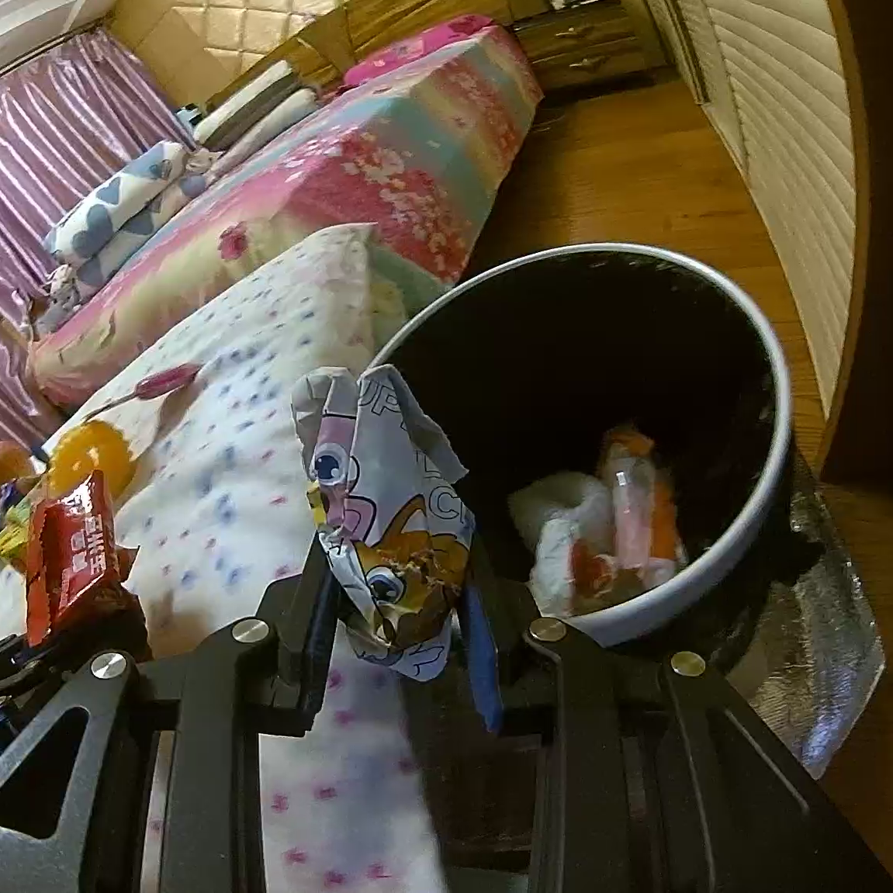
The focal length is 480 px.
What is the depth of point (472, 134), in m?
1.032
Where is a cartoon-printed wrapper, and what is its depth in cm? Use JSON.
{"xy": [389, 513], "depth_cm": 9.5}
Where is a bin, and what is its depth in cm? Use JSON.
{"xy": [552, 348], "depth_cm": 26.1}
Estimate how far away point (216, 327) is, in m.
0.393
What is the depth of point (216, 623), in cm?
16.9
